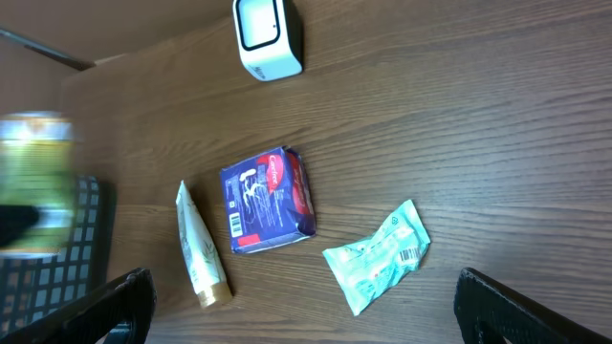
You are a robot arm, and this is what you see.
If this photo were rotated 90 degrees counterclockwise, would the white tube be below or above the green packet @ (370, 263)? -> below
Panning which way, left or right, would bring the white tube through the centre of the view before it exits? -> left
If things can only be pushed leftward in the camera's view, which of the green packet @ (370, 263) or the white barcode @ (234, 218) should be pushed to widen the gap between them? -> the white barcode
